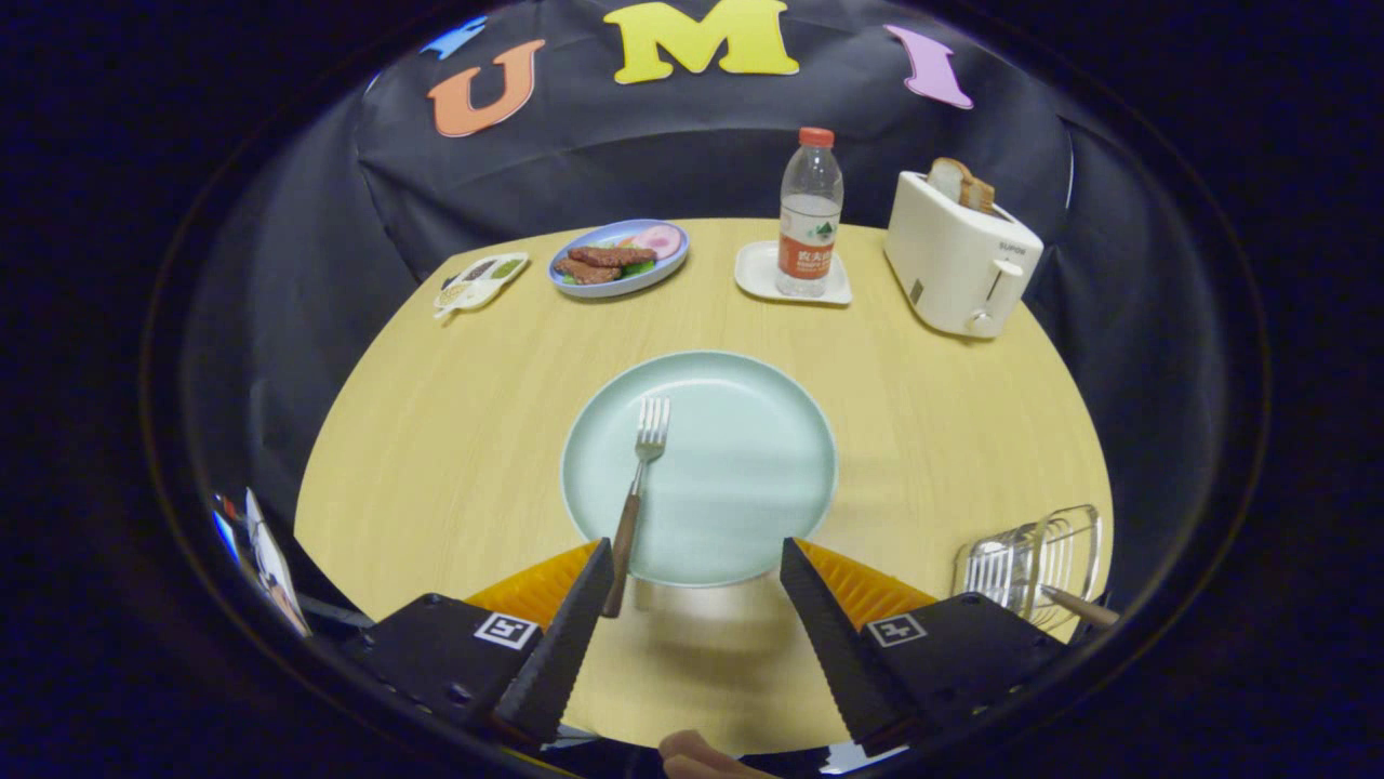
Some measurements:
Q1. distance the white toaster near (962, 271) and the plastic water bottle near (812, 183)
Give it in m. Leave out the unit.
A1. 0.180

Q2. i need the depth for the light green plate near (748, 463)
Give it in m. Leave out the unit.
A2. 0.265

